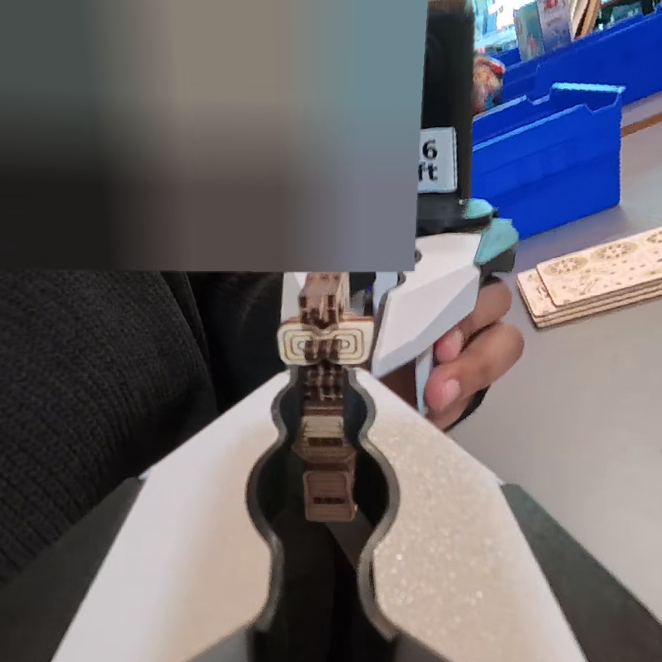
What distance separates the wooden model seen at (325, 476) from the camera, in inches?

5.7in, roughly.

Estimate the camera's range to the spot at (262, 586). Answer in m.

I'd estimate 0.070m.

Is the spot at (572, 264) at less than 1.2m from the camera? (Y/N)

Y

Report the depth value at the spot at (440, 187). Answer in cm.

About 28.6cm.

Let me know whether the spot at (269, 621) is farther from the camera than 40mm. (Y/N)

Y

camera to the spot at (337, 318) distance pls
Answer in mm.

I'd estimate 139mm.

